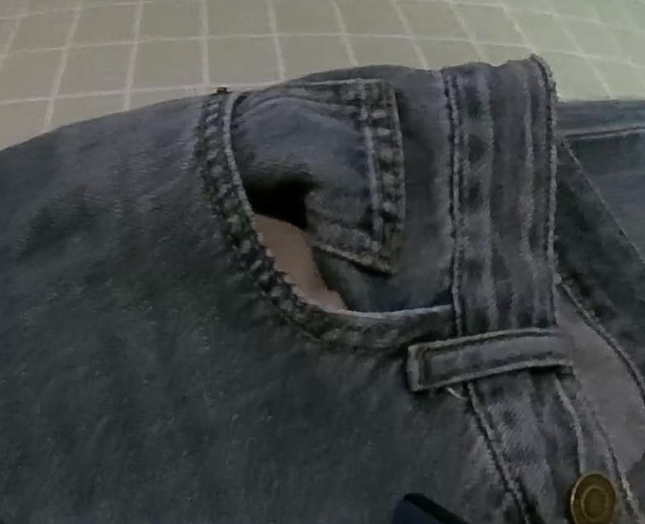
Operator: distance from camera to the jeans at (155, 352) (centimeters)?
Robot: Around 17.1 cm.
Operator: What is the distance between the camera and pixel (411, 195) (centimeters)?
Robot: 18.3 cm, roughly.
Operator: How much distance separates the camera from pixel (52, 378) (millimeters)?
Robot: 164 mm from the camera.
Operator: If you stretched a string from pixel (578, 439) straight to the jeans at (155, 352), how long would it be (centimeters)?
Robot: It comes to 12.3 cm.
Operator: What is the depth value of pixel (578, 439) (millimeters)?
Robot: 159 mm, roughly.
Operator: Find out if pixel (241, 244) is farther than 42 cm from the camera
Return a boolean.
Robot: false
